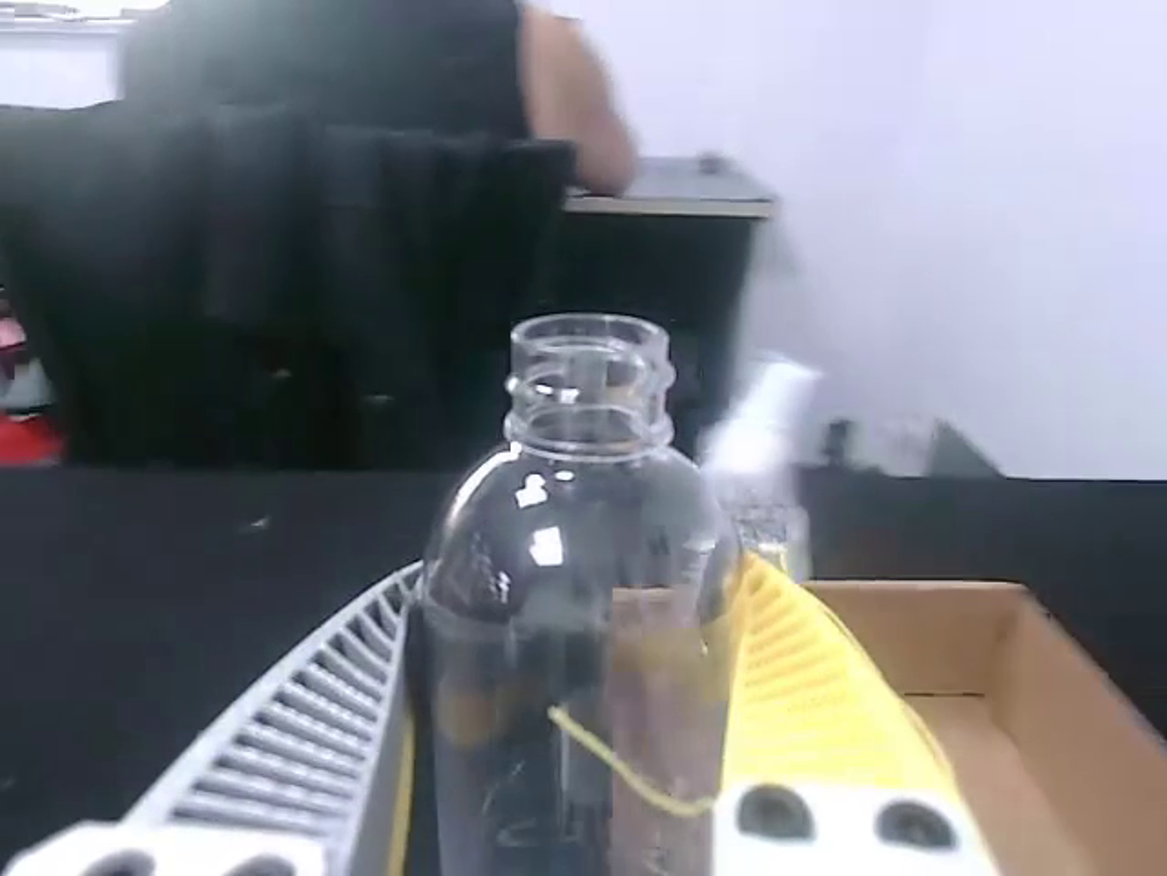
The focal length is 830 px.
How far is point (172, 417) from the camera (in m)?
0.621
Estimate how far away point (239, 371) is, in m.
0.599
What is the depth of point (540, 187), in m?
0.604
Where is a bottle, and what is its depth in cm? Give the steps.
Location: (586, 557)
Endpoints: (422, 594), (730, 594)
Apparent span = 730 - 422 = 308 px
True span ~ 3.9 cm
Depth = focal length * true span / apparent span = 830 * 3.9 / 308 = 10.5 cm
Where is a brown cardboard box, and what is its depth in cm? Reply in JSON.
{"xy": [1060, 765], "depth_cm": 28.2}
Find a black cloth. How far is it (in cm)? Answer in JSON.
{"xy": [155, 588], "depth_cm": 37.1}
